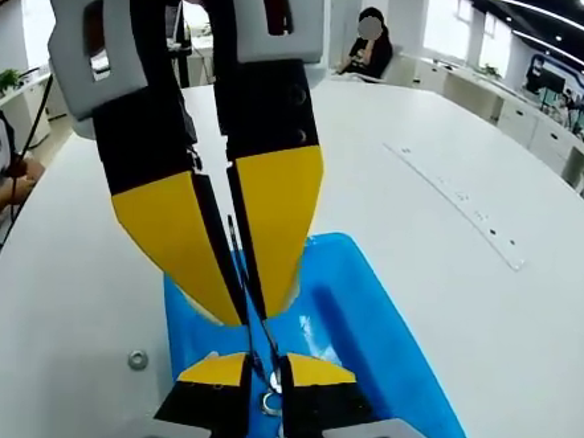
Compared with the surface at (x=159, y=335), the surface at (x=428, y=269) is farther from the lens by 0.07 m.
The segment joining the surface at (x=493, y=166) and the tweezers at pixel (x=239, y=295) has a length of 0.57 m.
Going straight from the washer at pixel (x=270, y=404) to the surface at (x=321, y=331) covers 0.06 m.
